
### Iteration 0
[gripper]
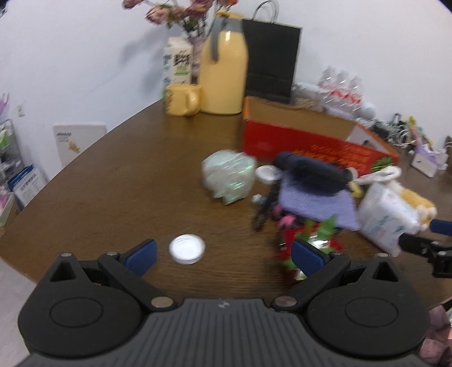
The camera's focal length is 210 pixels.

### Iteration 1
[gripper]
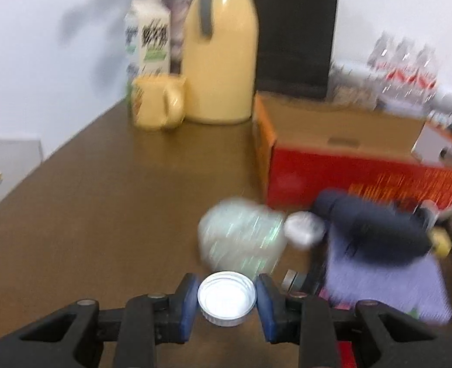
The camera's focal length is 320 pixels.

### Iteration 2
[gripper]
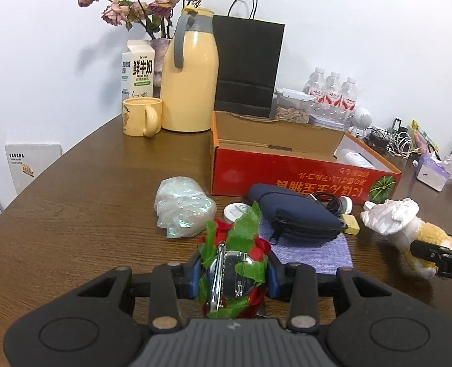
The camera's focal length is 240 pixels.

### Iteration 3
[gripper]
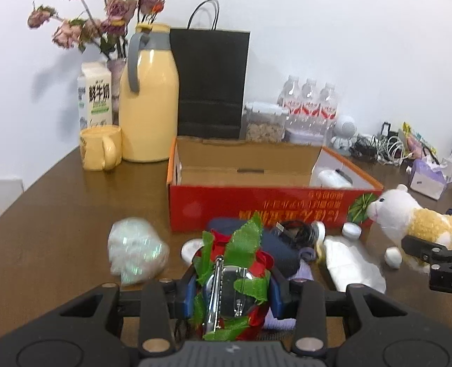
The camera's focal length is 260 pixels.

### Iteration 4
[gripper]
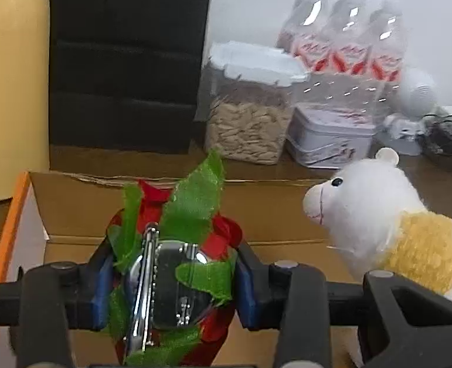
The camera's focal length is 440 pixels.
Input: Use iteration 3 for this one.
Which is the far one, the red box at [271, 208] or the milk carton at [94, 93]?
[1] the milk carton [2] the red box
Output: [1] the milk carton
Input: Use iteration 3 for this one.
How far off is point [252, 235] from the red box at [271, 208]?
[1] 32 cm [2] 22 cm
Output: [2] 22 cm
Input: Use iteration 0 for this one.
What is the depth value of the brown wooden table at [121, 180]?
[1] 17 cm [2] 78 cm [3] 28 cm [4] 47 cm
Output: [3] 28 cm
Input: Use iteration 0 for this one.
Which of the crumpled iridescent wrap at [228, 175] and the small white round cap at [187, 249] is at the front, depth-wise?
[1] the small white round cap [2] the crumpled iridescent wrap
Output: [1] the small white round cap
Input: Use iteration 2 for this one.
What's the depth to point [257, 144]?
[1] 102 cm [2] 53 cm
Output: [2] 53 cm
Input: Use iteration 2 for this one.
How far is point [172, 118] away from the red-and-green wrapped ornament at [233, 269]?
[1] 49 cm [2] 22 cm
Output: [1] 49 cm
